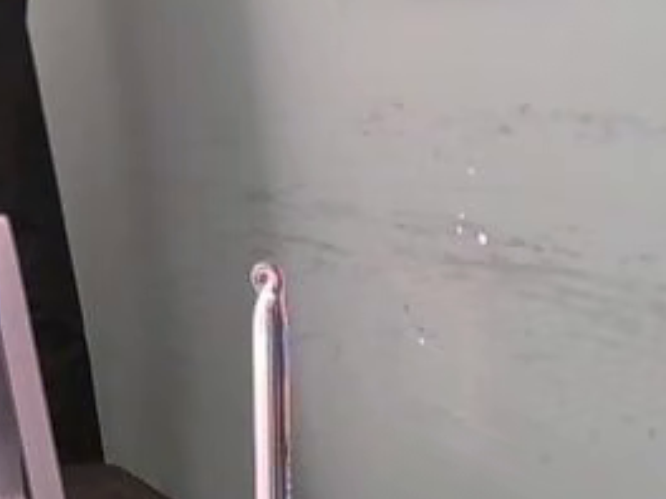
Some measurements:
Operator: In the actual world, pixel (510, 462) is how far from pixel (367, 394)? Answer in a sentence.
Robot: The direct distance between pixel (510, 462) and pixel (367, 394) works out to 19.4 cm.
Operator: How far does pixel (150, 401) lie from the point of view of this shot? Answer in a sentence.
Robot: The picture puts pixel (150, 401) at a depth of 148.2 cm.
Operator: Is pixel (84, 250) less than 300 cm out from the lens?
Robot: Yes
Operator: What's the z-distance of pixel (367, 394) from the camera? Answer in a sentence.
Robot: The depth of pixel (367, 394) is 106.3 cm.
